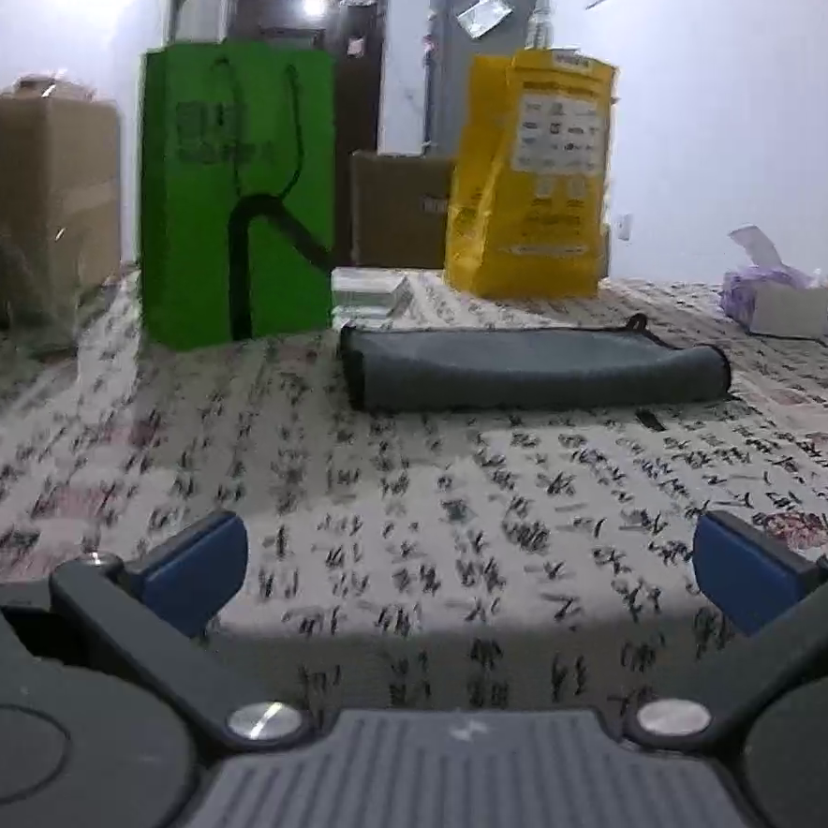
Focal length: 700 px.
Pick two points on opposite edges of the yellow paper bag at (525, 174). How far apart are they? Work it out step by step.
Physical size ≈ 19.3 cm
Edge pixels: (455, 170), (605, 179)
Apparent size = √((605 - 455)² + (179 - 170)²) = 150 px
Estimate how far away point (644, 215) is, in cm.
215.7
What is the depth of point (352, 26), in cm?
458.6
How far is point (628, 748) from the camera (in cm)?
5.5
